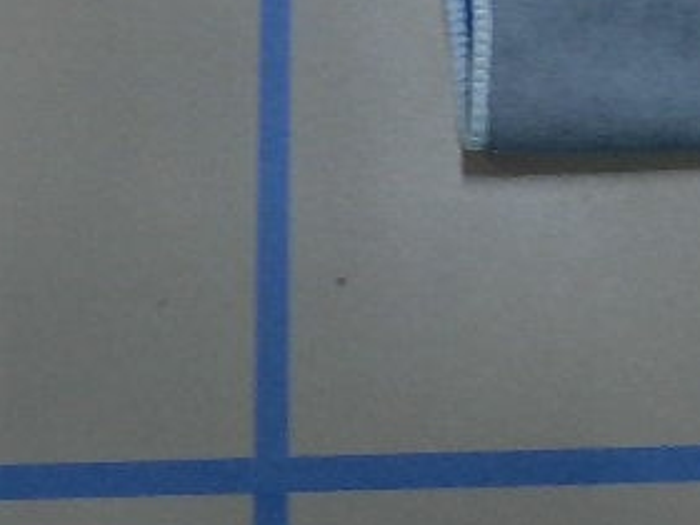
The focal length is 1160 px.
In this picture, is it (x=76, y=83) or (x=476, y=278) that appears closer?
(x=476, y=278)

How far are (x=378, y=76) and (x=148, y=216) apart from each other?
0.275ft

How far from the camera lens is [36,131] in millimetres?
367

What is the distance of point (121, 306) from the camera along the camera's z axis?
34.7cm

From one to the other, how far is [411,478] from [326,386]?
0.04 m

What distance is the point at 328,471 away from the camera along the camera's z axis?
32.8cm

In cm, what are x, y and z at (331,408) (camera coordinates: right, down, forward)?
(-0.5, 4.2, 33.4)

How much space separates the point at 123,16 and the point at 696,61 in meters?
0.18

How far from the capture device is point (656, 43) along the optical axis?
13.72 inches

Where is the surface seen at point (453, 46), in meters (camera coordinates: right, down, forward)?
(0.032, -0.068, 0.360)

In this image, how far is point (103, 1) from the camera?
1.243 feet

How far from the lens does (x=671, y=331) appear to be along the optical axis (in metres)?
0.33

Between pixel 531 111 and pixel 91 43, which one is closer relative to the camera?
pixel 531 111

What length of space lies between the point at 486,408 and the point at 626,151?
9.0 cm

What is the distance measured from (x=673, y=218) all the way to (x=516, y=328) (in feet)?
0.19

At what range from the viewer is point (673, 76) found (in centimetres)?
34.5

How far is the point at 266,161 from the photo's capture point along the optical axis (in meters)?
0.36

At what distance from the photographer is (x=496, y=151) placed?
34.6 centimetres

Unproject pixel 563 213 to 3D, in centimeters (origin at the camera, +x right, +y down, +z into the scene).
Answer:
(6.4, -1.5, 34.6)

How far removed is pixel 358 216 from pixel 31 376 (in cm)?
10.8

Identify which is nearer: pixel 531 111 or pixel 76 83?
pixel 531 111
